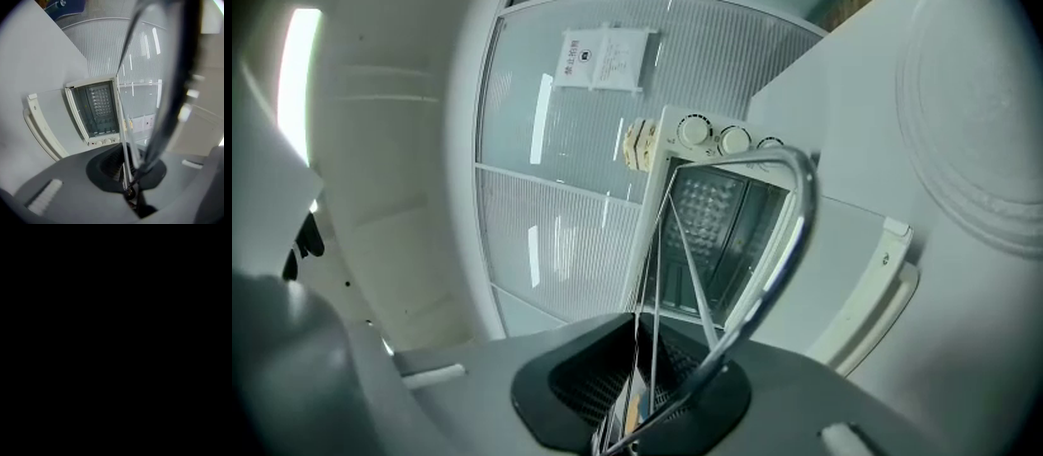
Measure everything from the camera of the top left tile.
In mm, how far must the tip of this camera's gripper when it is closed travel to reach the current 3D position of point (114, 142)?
342

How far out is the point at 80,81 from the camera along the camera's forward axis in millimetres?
272

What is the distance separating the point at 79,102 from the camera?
395mm

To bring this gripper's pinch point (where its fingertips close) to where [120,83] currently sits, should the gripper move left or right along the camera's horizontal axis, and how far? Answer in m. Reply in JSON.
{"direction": "right", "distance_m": 0.083}

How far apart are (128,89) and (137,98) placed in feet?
0.647

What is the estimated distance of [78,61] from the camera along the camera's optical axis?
1.452ft

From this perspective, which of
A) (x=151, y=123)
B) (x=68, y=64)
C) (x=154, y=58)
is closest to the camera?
(x=68, y=64)

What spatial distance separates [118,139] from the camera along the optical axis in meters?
0.408

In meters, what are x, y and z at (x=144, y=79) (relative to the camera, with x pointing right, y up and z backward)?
(0.456, 0.473, -0.794)

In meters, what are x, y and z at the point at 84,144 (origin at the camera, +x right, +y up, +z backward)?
(-0.181, -0.209, -0.388)

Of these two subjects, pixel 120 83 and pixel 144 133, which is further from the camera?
pixel 144 133

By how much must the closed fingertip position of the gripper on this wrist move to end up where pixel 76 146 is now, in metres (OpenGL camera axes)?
(-0.213, -0.127, -0.202)

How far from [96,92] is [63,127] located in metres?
0.361

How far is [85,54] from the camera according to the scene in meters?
0.645

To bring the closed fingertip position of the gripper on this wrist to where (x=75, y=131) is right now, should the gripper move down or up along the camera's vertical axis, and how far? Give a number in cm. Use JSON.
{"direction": "down", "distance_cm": 5.3}

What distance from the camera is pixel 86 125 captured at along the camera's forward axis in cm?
43.6

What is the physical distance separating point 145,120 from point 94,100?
90.5 centimetres

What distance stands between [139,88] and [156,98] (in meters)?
0.363

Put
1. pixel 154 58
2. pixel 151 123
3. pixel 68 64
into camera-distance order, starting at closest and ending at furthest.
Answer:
pixel 68 64 → pixel 154 58 → pixel 151 123

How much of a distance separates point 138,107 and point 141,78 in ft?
1.444

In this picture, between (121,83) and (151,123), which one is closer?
(121,83)

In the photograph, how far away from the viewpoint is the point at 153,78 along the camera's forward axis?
78.9 centimetres

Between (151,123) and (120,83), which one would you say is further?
(151,123)

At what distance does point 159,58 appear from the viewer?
0.663 m

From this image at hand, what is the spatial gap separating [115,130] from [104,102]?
0.262 meters

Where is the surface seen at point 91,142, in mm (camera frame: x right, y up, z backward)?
(-137, -196, -409)

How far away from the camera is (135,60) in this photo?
0.699m
